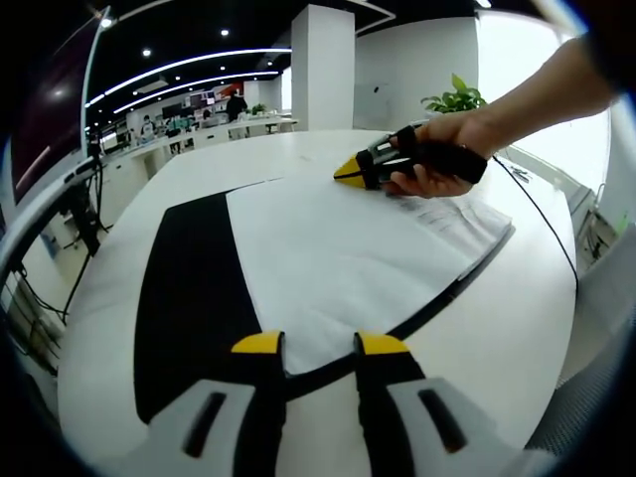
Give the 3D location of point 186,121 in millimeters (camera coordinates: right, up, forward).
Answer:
(-3126, 2732, 3582)

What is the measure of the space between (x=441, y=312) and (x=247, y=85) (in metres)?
7.27

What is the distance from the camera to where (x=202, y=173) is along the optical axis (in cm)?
42.9

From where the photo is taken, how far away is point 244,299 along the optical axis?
147mm

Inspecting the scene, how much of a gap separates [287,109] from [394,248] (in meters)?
6.34

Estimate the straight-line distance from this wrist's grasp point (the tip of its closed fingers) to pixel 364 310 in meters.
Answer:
0.04

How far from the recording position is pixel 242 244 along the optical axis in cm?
20.2

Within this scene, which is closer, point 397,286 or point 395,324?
point 395,324

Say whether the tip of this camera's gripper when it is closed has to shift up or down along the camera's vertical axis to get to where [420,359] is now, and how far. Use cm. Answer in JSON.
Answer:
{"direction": "down", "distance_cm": 1.9}

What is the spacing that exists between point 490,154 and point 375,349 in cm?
22.2

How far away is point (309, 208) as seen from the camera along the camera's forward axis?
0.26 meters

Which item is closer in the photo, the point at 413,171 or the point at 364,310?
the point at 364,310

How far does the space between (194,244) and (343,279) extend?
165 mm

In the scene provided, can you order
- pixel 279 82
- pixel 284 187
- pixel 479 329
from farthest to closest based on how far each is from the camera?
1. pixel 279 82
2. pixel 284 187
3. pixel 479 329

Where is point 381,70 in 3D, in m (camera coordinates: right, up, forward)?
(0.968, 2.677, 2.416)

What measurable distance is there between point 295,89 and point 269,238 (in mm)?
3119

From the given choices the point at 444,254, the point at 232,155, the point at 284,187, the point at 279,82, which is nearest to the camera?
the point at 444,254

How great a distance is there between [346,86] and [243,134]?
2.56 m

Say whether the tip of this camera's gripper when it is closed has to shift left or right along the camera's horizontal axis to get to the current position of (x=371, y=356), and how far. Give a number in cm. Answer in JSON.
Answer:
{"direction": "right", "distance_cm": 2.0}

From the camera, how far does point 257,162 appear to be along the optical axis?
46.6 cm

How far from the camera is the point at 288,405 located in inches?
3.42

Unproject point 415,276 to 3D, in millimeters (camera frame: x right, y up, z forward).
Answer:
(80, -32, 159)

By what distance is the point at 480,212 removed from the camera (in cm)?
24.7

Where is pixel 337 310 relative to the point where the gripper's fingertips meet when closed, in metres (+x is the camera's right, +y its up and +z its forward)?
(0.008, 0.009, 0.023)

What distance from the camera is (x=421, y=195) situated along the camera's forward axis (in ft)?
0.76

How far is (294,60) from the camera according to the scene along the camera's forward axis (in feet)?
7.27

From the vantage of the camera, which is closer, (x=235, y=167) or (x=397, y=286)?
(x=397, y=286)
